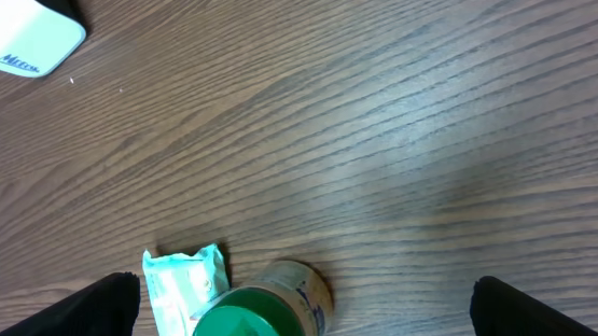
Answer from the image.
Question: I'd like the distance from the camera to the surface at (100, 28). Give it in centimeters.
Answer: Roughly 32.9 centimeters from the viewpoint.

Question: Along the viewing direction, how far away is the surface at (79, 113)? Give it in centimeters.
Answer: The surface at (79, 113) sits about 34.6 centimeters away.

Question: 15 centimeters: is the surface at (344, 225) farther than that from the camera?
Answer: yes

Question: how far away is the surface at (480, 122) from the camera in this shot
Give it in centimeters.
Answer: 21.9 centimeters or so.

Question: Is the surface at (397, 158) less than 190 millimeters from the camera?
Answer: no

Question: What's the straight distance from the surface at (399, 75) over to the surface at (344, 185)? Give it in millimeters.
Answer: 85 millimeters or so.

